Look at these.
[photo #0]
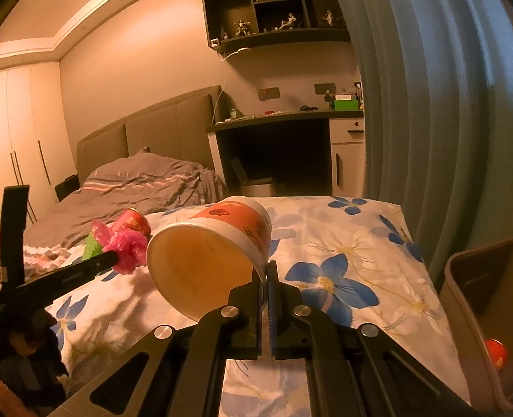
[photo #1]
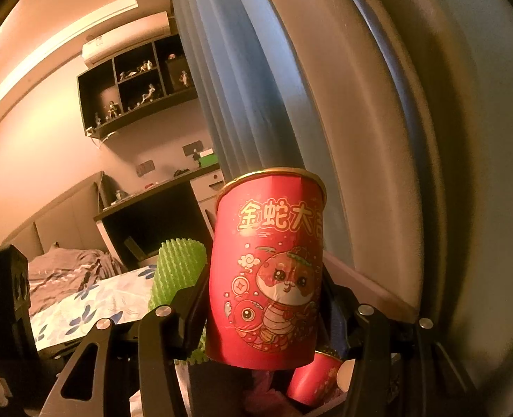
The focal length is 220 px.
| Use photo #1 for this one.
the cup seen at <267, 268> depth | 3.2in. |
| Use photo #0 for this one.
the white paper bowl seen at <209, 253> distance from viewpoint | 5.7in. |
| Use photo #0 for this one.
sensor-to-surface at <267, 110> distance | 65.2in. |
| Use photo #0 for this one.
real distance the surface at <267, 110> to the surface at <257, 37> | 24.8in. |
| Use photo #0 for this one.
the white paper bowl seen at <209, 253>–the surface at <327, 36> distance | 70.5in. |
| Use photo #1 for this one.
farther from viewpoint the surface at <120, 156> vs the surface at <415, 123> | The surface at <120, 156>. |
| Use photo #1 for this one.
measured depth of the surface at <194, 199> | 57.5in. |
